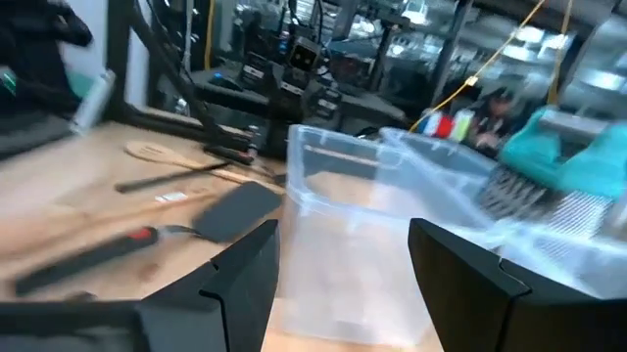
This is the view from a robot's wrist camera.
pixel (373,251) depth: 26 centimeters
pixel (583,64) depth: 302 centimeters
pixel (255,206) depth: 45 centimeters
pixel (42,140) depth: 53 centimeters
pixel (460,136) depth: 255 centimeters
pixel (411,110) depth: 330 centimeters
